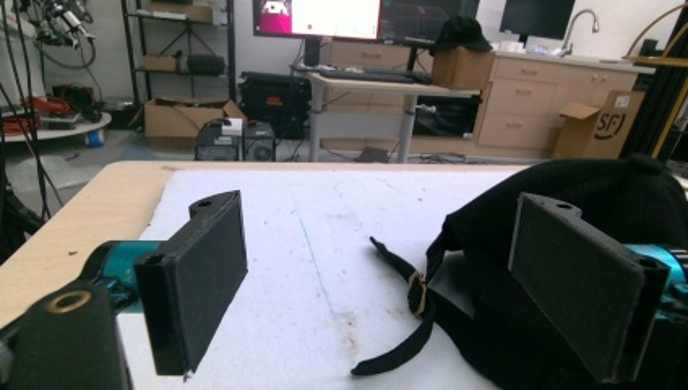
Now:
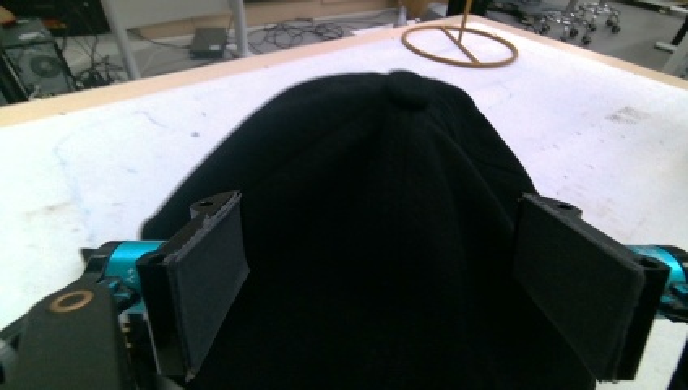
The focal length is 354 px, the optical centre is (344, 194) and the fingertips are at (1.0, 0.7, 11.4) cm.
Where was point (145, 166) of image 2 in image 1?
[390, 209]
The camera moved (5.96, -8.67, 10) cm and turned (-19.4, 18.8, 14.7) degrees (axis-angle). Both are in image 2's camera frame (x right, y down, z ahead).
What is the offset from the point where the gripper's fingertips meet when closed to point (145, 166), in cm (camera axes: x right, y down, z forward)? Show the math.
In image 1: (390, 209)
Lens distortion: small
Corrected for the turn = (390, 209) rotated by (19.4, -18.8, -14.7) degrees = (258, 88)
Shift in x = 258 - 145 = 113 px
Pixels from centre = 258 - 344 = -86 px
Depth = (focal length * move right - pixels from centre * move ahead) / shift = (354 * 5.96 - (-86) * 10) / 113 = (2109.84 - (-860)) / 113 = 2969.84 / 113 = 26.3 cm
Right of the camera = (x - centre x) * depth / focal length = (145 - 344) * 26.3 / 354 = -14.8 cm
Down from the camera = (y - centre y) * depth / focal length = (166 - 194) * 26.3 / 354 = -2.1 cm
Offset = (right, down, depth) - fingertips = (-14.8, -2.1, 26.3) - (1.0, 0.7, 11.4) = (-15.8, -2.8, 14.9) cm
Would the fingertips close on that exact spot? no
